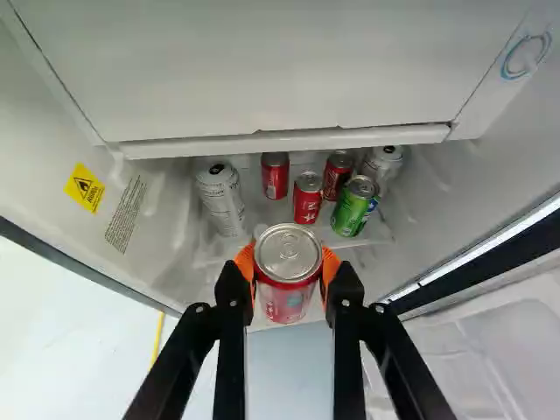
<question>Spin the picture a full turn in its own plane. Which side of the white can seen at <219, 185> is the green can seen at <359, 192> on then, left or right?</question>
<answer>Right</answer>
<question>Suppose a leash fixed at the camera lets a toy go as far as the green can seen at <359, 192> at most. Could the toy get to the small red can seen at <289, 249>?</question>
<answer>Yes</answer>
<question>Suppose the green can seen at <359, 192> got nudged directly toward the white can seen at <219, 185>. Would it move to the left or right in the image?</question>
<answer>Left</answer>
